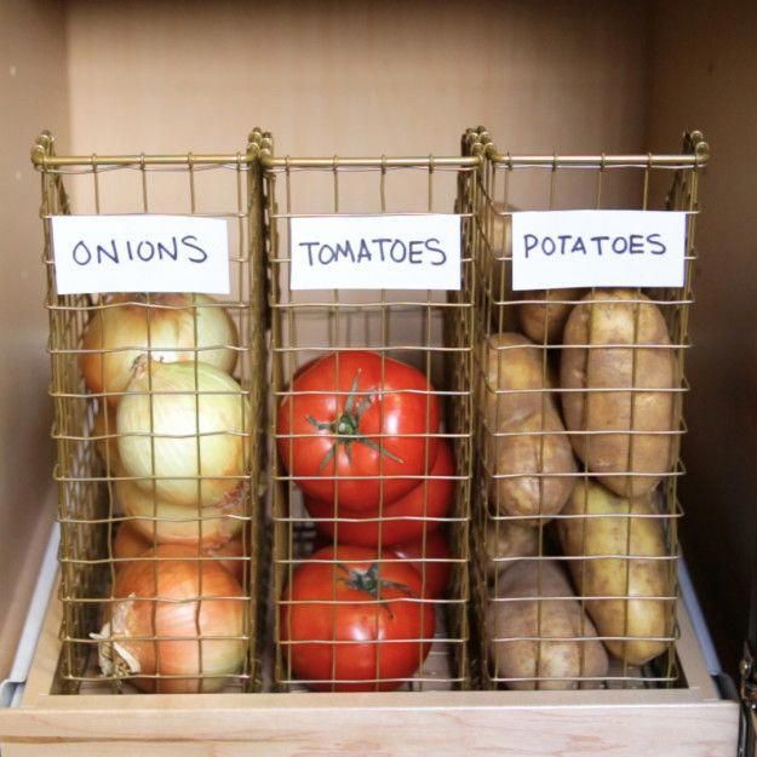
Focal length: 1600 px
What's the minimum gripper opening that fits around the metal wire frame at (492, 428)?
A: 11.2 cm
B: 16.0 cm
A
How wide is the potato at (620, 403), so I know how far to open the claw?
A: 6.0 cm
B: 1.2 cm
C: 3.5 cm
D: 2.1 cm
A
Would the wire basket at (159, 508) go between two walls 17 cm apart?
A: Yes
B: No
A
